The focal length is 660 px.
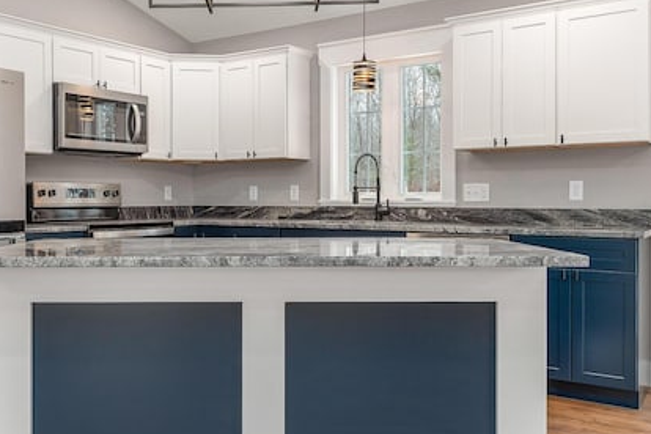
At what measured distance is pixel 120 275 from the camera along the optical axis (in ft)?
7.05

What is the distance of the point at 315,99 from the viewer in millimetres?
5281

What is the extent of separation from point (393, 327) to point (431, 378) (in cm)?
21

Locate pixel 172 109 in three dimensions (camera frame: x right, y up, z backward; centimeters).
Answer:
(-124, 87, -522)

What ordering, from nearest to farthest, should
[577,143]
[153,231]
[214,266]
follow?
1. [214,266]
2. [577,143]
3. [153,231]

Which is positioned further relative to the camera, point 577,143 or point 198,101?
point 198,101

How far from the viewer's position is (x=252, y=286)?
2.19m

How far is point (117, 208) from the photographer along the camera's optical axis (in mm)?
4988

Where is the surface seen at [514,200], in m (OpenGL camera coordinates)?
(1.24, 0.11, -4.48)

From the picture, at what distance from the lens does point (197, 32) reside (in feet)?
18.5

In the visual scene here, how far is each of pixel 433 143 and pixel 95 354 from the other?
3278 millimetres

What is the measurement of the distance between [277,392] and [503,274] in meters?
0.84

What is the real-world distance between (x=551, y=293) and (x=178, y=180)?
10.8 feet

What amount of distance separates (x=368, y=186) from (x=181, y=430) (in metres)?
3.22

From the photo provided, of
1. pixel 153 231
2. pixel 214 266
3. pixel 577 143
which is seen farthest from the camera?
pixel 153 231

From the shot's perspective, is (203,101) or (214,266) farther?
(203,101)

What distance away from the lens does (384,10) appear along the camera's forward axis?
4947 millimetres

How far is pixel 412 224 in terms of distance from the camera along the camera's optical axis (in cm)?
454

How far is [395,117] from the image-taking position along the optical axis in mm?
5057

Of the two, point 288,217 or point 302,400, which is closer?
point 302,400

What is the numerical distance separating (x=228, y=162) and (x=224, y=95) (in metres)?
0.61

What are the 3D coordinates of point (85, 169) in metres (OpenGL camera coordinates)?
(-1.83, 0.37, -4.89)

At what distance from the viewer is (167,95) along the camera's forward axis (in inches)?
204
